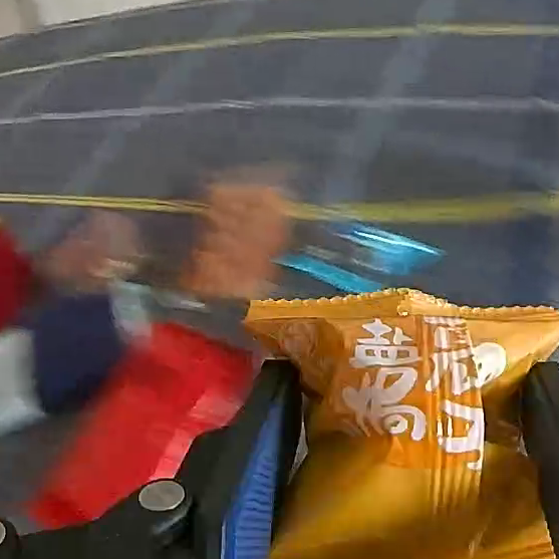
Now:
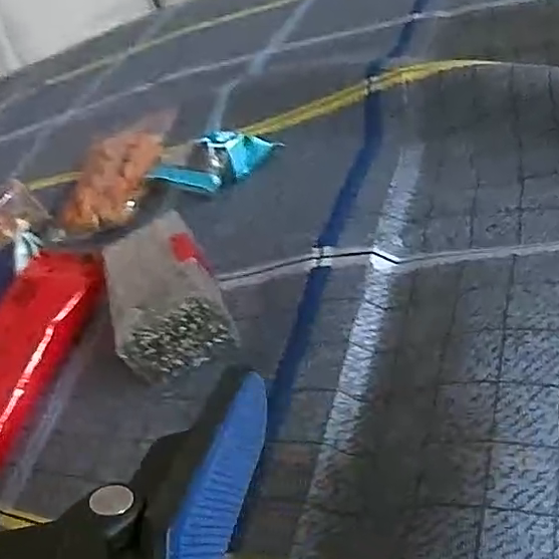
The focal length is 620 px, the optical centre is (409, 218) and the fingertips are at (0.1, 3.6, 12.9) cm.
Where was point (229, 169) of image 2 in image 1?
[376, 271]
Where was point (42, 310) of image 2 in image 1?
[182, 407]
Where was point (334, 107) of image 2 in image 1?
[481, 215]
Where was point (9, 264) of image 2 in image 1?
[109, 318]
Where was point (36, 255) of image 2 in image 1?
[159, 324]
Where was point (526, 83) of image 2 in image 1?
out of view
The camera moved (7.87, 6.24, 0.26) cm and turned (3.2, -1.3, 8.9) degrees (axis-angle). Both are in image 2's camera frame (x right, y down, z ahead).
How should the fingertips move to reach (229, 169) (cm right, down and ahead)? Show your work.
Same point in image 1: (376, 271)
Lens distortion: small
With the camera's turn undone = (376, 271) rotated by (-3.2, 1.3, -8.9) degrees = (401, 309)
Shift in x = 401 − 229 = 172 px
Pixels from centre = 401 − 409 = -8 px
Depth = (focal length × move right − pixels from centre × move ahead) / shift = (620 × 7.87 − (-8) × 0.26) / 172 = (4879.4 − (-2.08)) / 172 = 4881.48 / 172 = 28.4 cm
Right of the camera ≈ -8.5 cm
Down from the camera ≈ -2.4 cm
Offset = (right, down, depth) − fingertips = (-8.5, -2.4, 28.4) − (0.1, 3.6, 12.9) = (-8.6, -6.0, 15.5) cm
If I closed now, would that point be between the fingertips? no
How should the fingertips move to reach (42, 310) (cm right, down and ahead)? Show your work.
Same point in image 1: (182, 407)
Lens distortion: too large to triangulate
Depth ≈ 22.3 cm
Right of the camera ≈ -15.3 cm
Down from the camera ≈ 3.8 cm
Offset = (right, down, depth) − fingertips = (-15.3, 3.8, 22.3) − (0.1, 3.6, 12.9) = (-15.4, 0.2, 9.4) cm
If I closed now, would that point be between the fingertips? no
